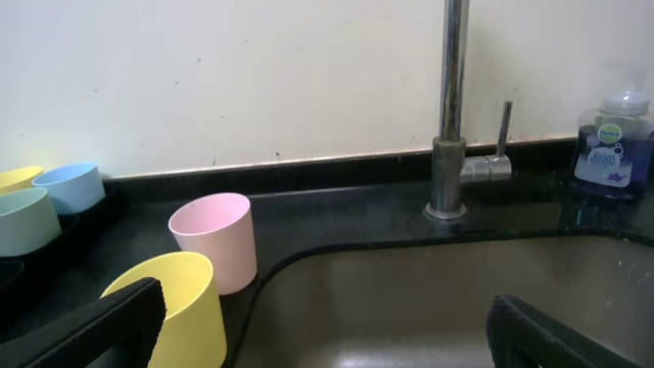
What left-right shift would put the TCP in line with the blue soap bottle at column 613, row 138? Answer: right 32.6 cm
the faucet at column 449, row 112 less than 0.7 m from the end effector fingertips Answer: yes
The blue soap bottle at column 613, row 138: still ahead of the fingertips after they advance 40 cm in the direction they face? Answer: no
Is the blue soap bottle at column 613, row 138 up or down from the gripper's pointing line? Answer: down
